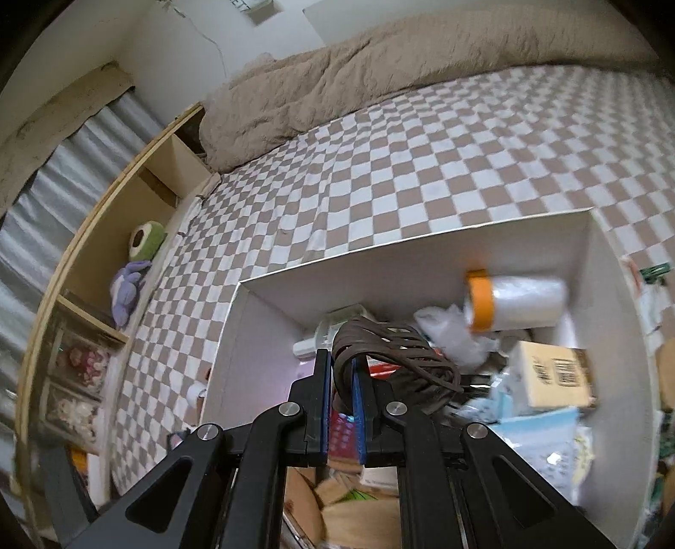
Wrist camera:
[INFO] depth of the orange-capped plastic roll at (513, 302): 0.15 meters.
[INFO] the box at (424, 258) z-depth: 0.18 meters.
[INFO] depth at the spot at pixel (466, 396): 0.16 meters.
